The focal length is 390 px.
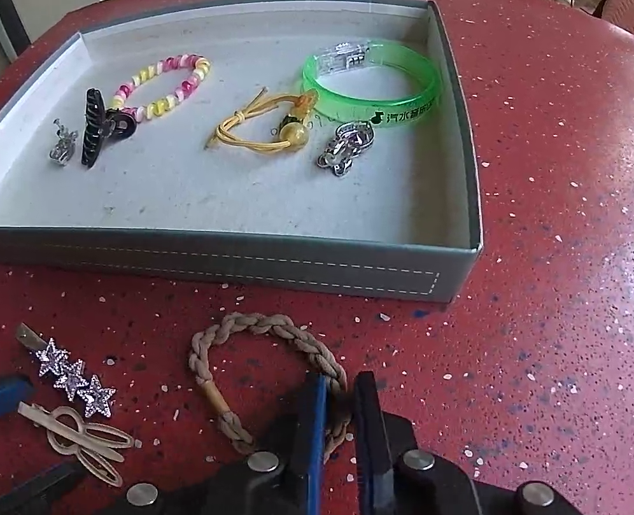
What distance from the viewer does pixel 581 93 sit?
218 mm

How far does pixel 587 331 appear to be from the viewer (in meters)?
0.130

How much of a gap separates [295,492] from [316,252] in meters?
0.070

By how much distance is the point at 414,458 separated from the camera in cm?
7.5

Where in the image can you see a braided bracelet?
[265,375]

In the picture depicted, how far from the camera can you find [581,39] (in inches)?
10.75

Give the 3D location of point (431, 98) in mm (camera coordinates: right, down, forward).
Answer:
(58, -83, 185)

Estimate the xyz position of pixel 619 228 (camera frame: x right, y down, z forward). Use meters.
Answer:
(0.153, -0.018, 0.156)

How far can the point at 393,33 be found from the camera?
0.786 feet

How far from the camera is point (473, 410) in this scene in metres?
0.119

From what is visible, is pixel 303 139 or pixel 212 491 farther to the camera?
pixel 303 139

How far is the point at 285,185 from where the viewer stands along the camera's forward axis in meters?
0.171

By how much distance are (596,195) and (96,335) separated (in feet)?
0.819

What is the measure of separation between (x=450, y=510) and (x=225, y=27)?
1.005 feet

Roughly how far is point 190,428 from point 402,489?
82 mm

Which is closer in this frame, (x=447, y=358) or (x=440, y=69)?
(x=447, y=358)

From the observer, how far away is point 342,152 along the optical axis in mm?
172
